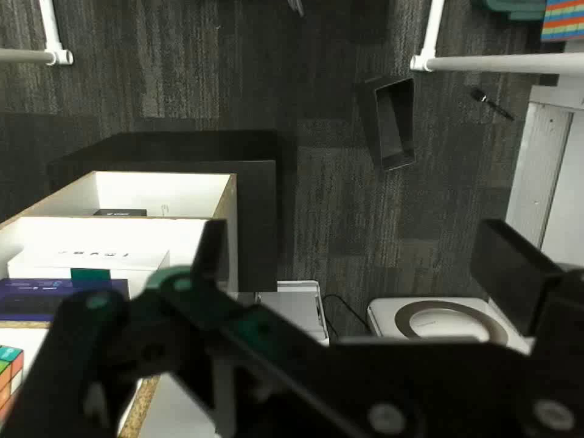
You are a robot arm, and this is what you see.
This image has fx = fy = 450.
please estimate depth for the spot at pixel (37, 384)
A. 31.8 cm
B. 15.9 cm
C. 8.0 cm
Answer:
C. 8.0 cm
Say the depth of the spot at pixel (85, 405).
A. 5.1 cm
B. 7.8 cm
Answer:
B. 7.8 cm
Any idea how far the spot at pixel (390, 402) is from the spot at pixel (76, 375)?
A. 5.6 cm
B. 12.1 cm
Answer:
A. 5.6 cm
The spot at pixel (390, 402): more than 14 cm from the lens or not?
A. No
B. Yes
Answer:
A. No
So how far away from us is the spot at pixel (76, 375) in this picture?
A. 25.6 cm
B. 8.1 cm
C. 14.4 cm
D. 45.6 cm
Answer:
B. 8.1 cm
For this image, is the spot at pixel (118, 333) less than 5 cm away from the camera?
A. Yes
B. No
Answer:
B. No
